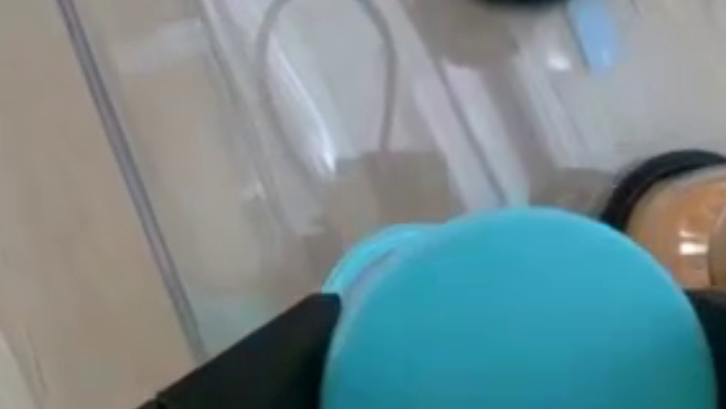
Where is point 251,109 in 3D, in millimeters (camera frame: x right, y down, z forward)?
(-26, -23, 205)

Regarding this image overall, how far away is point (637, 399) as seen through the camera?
8.7cm

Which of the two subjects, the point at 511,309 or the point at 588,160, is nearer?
the point at 511,309

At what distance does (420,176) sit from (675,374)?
0.397 ft

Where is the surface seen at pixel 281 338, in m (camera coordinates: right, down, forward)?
(-0.008, 0.014, 0.091)

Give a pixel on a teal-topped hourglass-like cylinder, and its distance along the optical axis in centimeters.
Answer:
[518,405], 8.7 centimeters

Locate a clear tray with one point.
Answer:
(178, 117)

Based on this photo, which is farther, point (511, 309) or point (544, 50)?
point (544, 50)

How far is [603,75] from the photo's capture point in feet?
0.668

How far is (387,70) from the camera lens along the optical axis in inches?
8.06

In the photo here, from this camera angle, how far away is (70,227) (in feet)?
0.675

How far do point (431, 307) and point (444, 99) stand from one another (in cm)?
12.1

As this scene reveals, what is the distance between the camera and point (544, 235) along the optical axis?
90 millimetres

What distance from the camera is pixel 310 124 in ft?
0.673

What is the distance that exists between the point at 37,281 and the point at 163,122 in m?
0.048

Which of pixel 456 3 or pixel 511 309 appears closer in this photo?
pixel 511 309

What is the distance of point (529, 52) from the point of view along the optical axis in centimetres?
20.4

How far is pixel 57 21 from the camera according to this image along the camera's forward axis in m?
0.206

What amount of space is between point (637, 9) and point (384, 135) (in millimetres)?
71
